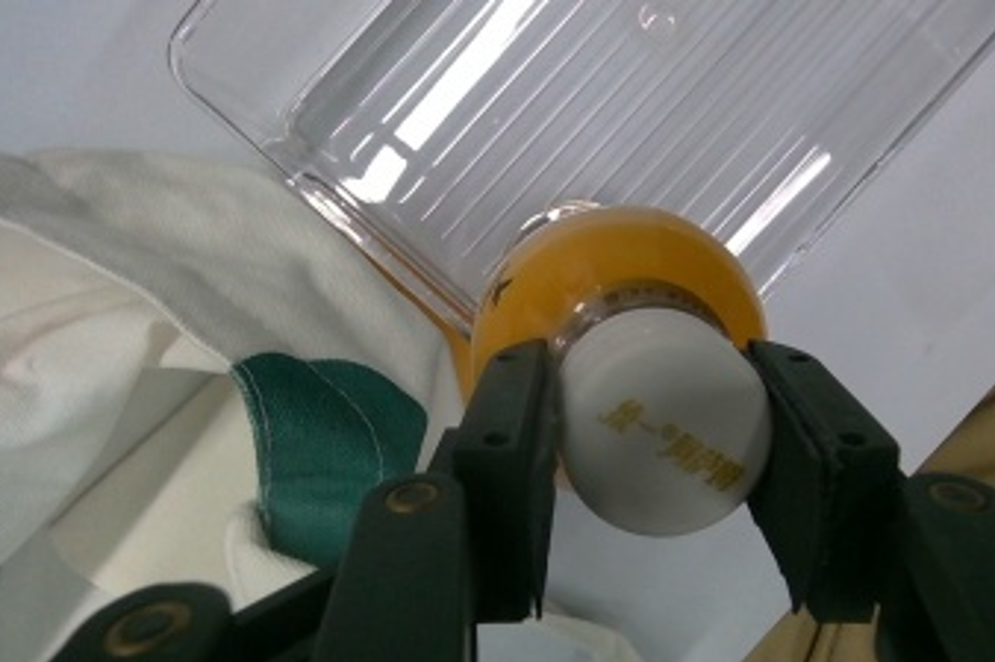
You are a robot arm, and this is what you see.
Q: With col = int(2 * x / width), which index would the white cap at pixel column 666, row 439 get, column 0 or column 1?
A: column 0
B: column 1
A: B
Q: To put the white cap at pixel column 666, row 439 at the image centre by turning the camera, should the camera turn left or right?
A: right
B: left
A: A
